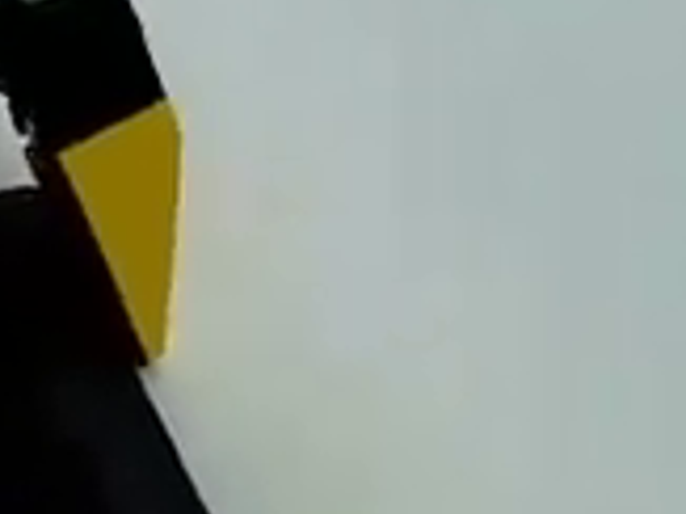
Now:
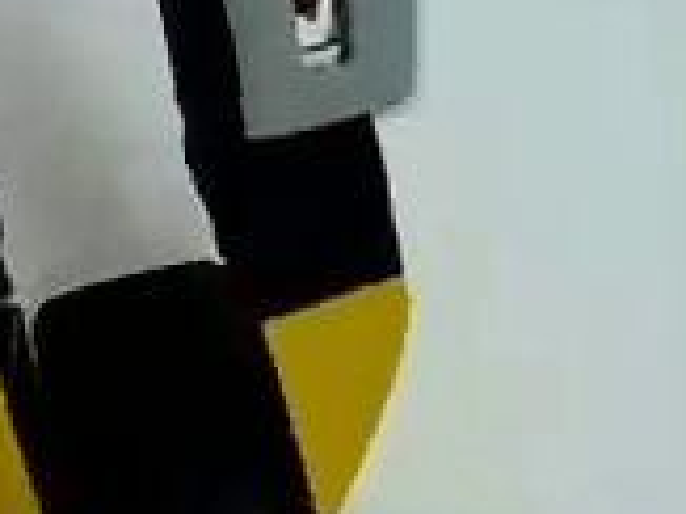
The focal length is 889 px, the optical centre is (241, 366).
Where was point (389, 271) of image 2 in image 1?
[155, 97]
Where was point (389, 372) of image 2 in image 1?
[173, 195]
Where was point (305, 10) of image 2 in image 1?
out of view
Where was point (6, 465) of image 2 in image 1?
out of view
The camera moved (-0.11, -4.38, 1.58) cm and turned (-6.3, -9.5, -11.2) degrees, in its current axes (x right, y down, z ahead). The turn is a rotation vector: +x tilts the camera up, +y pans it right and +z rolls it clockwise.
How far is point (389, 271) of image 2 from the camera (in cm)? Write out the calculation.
Match in image 1: (155, 97)
Lens distortion: too large to triangulate
Depth by eye ≈ 11.4 cm
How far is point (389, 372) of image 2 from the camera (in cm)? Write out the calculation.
Match in image 1: (173, 195)
Lens distortion: small
With the camera's turn undone = (173, 195) rotated by (6.3, 9.5, 11.2) degrees = (366, 95)
Shift in y = 95 - 372 = -277 px
Pixels from centre = 95 - 366 = -271 px
Depth = (focal length · move down - pixels from centre · move ahead) / shift = (889 · (-4.38) - (-271) · 1.58) / (-277) = (-3893.82 - (-428.18)) / (-277) = -3465.64 / (-277) = 12.5 cm
